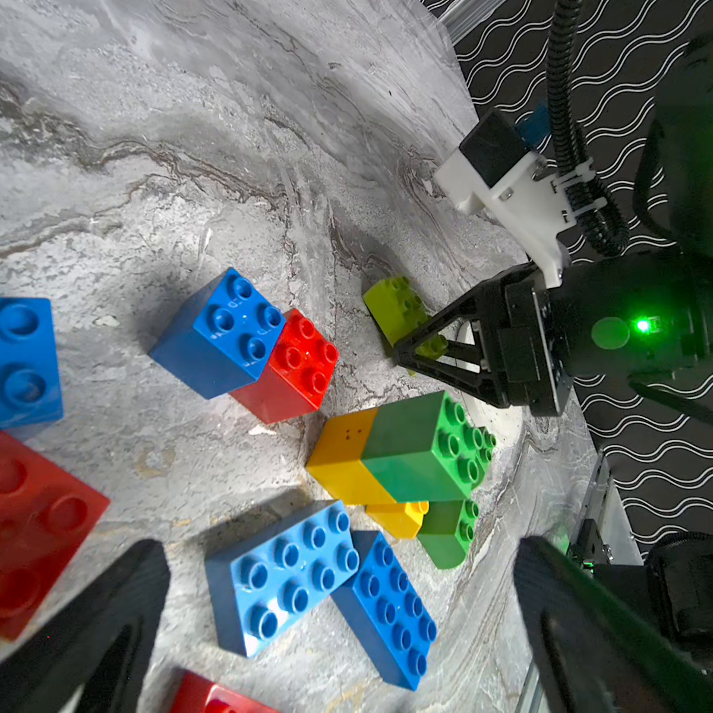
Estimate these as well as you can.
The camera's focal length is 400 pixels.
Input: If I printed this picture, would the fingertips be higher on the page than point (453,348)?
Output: no
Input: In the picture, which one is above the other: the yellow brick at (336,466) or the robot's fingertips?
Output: the yellow brick at (336,466)
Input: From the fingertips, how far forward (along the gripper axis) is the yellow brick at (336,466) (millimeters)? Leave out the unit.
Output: 85
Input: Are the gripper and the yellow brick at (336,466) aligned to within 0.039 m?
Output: no
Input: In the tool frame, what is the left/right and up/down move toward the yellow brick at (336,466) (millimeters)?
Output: left 4 / down 52
